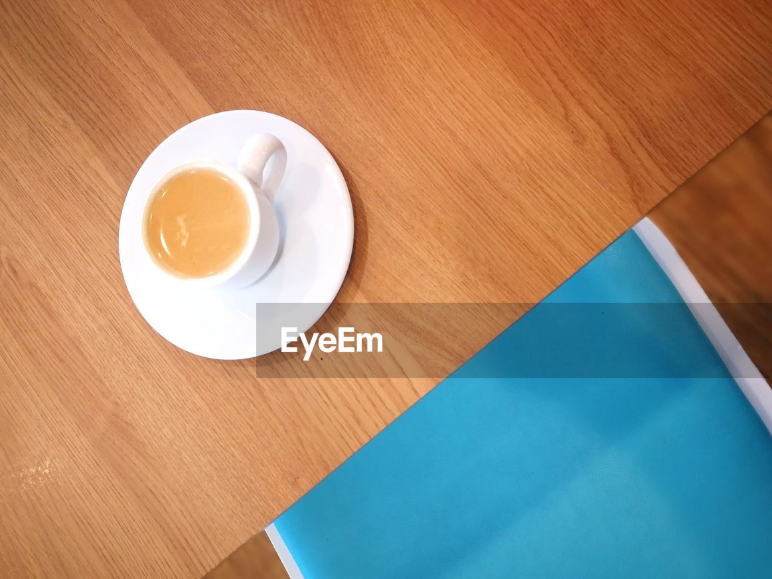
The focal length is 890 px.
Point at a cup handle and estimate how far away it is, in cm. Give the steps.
Position in the image: (259, 160)
Edge pixels: (259, 134), (270, 202)
Size in pixels = sqrt((270 - 259)^2 + (202 - 134)^2) = 69 px
Real size ≈ 3.2 cm
Distance = focal length * real size / size in pixels = 890 * 3.2 / 69 = 41.3 cm
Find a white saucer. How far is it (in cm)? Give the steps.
Position in the image: (297, 248)
Edge pixels: (173, 343), (316, 139)
Size in pixels = sqrt((316 - 173)^2 + (343 - 139)^2) = 249 px
Real size ≈ 12.5 cm
Distance = focal length * real size / size in pixels = 890 * 12.5 / 249 = 44.7 cm
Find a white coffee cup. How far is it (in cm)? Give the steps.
Position in the image: (256, 209)
Edge pixels: (222, 284), (265, 134)
Size in pixels = sqrt((265 - 222)^2 + (284 - 134)^2) = 156 px
Real size ≈ 7.1 cm
Distance = focal length * real size / size in pixels = 890 * 7.1 / 156 = 40.5 cm
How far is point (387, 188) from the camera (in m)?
0.451
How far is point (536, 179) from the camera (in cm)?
44.6
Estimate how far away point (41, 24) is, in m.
0.493
